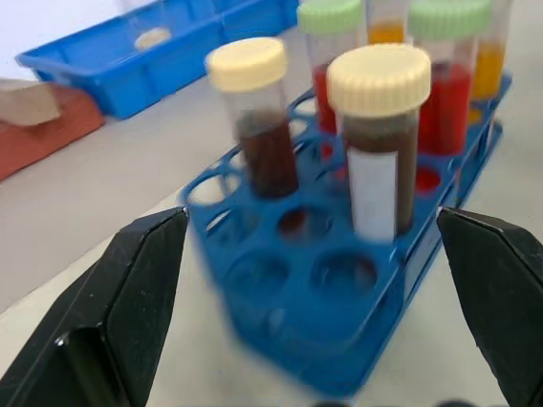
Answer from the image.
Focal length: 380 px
So how far away from us is the spot at (158, 297) in this picture? No need to be exact. Don't use digits. -> Eight centimetres
Could you estimate how far the spot at (313, 29) is from the camera? No need to be exact. Don't use digits. -> Nineteen centimetres
From where the camera is, is the spot at (339, 226) the more distant one compared to the spot at (21, 114)? True or false? -> False
Which has the larger depth value, the spot at (285, 296) or the spot at (37, 95)? -> The spot at (37, 95)
